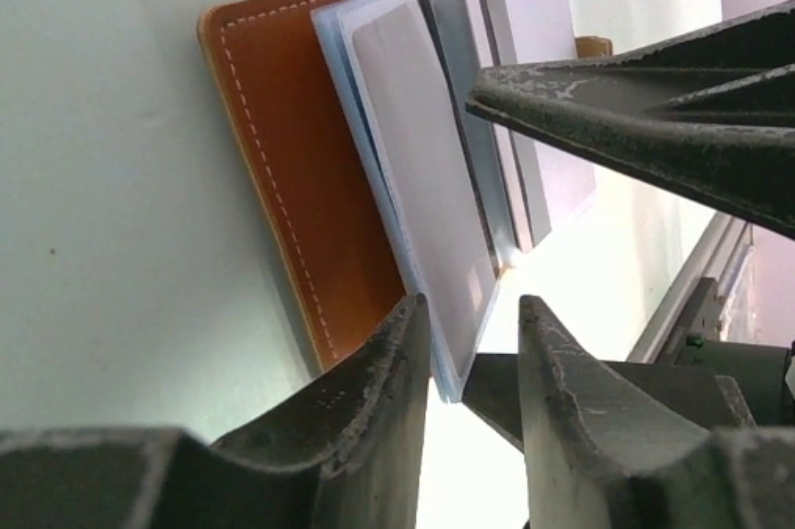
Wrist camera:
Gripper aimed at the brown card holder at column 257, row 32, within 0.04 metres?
nope
